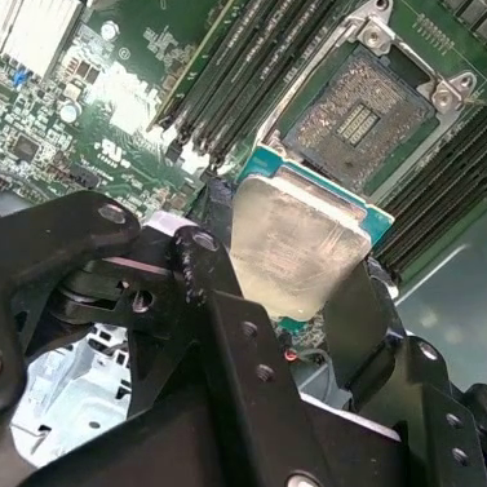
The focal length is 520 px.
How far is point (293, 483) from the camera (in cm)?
6.3
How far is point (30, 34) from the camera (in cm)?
22.9
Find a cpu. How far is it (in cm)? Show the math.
Position in the image: (296, 229)
Edges: (232, 208), (346, 274)
Span in the image = √((346 − 232)² + (274 − 208)²) = 132 px
Real span ≈ 3.9 cm
Distance = focal length × real span / span in the image = 520 × 3.9 / 132 = 15.4 cm
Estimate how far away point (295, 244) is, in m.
0.147
